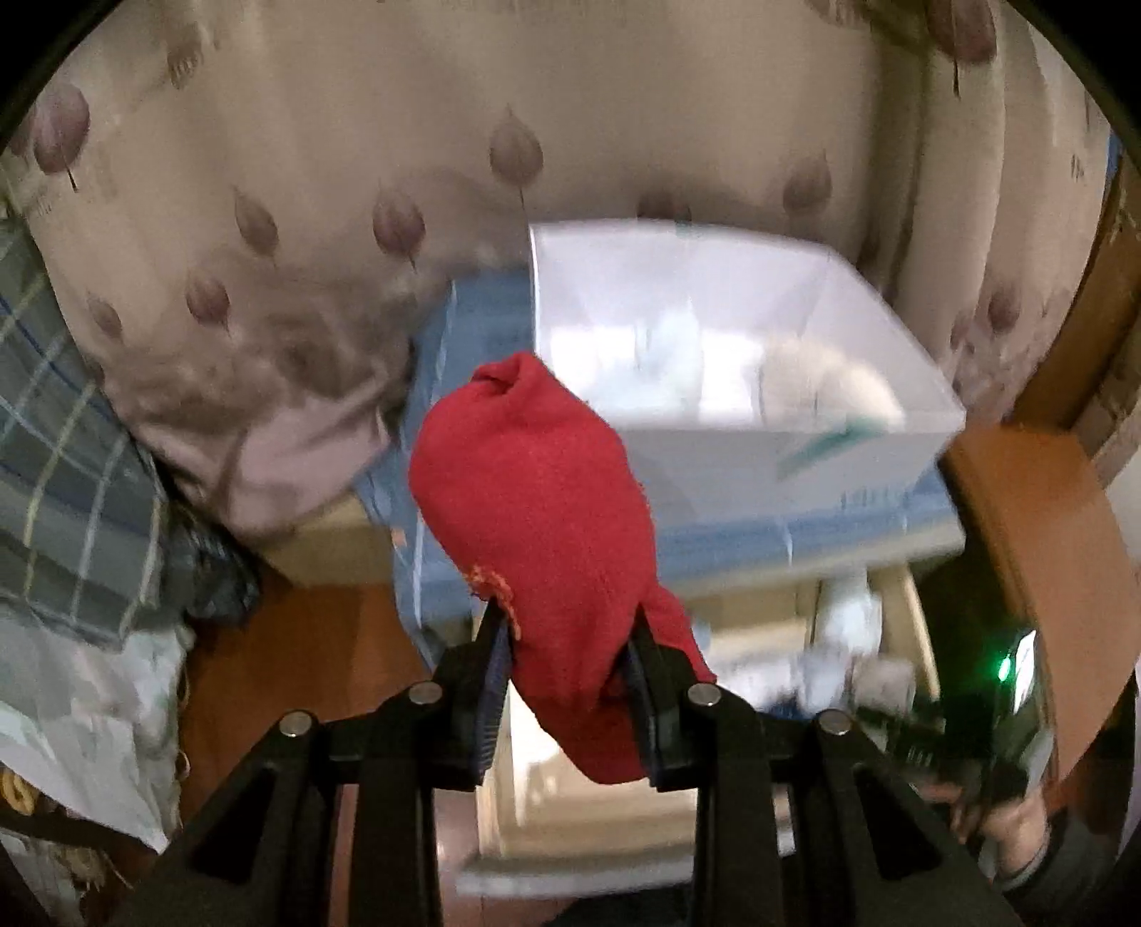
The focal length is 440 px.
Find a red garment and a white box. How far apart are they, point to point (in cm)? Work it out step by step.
Red garment: pixel (520, 480), depth ≈ 10.3 cm
White box: pixel (604, 278), depth ≈ 35.8 cm
Difference across the image ≈ 19.3 cm
Depth difference = 35.8 - 10.3 = 25.5 cm
Straight-line distance = √(difference across the image² + depth difference²) = √(19.3² + 25.5²) = 32.0 cm
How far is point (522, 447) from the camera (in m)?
0.104
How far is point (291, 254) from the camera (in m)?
0.343
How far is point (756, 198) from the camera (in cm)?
33.8
